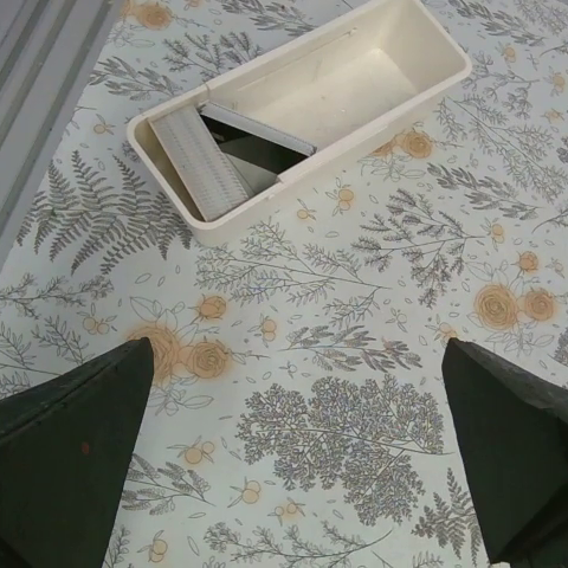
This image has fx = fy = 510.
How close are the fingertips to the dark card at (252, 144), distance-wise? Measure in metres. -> ~0.267 m
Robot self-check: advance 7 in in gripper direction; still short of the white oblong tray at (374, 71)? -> yes
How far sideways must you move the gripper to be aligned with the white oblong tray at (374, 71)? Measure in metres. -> 0.062 m right
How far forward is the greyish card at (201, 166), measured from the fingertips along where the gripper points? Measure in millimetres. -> ~208 mm
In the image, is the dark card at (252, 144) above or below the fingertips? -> above
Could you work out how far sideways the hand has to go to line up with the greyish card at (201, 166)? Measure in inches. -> 2.8 in left
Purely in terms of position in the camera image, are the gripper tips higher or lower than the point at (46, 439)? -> higher
